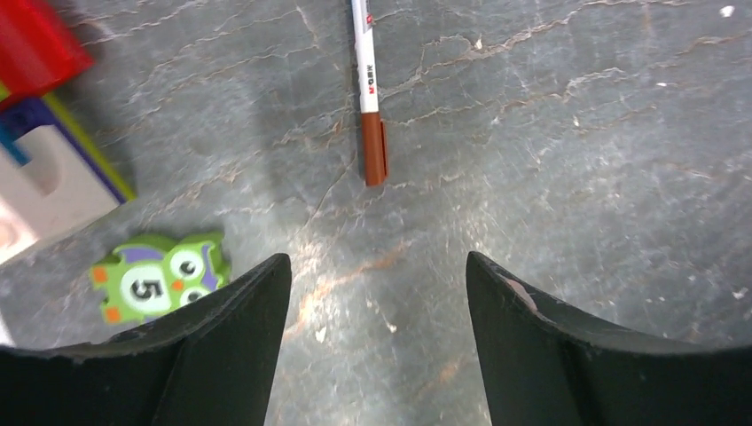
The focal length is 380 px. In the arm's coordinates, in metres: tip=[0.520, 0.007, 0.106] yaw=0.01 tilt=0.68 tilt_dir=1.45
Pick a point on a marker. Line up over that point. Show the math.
Marker: at (372, 124)
Where the gripper would land: (363, 213)
Error right in the image: about 0.005 m
Error up in the image: about 0.053 m
Image right, in the arm's axes = (cos(yaw), sin(yaw)) = (cos(0.01), sin(0.01)) = (1.000, 0.010)
Image up, in the arm's axes = (-sin(yaw), cos(yaw)) = (-0.010, 1.000)
Move = error right * image right + error up * image up = 0.005 * (1.000, 0.010) + 0.053 * (-0.010, 1.000) = (0.004, 0.053) m
Target = tip + move = (0.520, 0.007) + (0.004, 0.053) = (0.524, 0.060) m
Distance to move = sqrt(0.004^2 + 0.053^2) = 0.053 m
Lined up to begin with (within 0.02 m)? 0.053 >= 0.02, so no
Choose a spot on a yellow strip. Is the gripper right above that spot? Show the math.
Yellow strip: at (64, 115)
Where the gripper would land: (363, 213)
Error right in the image: about -0.157 m
Error up in the image: about 0.060 m
Image right, in the arm's axes = (cos(yaw), sin(yaw)) = (cos(0.01), sin(0.01)) = (1.000, 0.010)
Image up, in the arm's axes = (-sin(yaw), cos(yaw)) = (-0.010, 1.000)
Move = error right * image right + error up * image up = -0.157 * (1.000, 0.010) + 0.060 * (-0.010, 1.000) = (-0.158, 0.058) m
Target = tip + move = (0.520, 0.007) + (-0.158, 0.058) = (0.362, 0.065) m
Distance to move = sqrt((-0.158)^2 + 0.058^2) = 0.168 m
Lined up (within 0.02 m)? 0.168 >= 0.02, so no
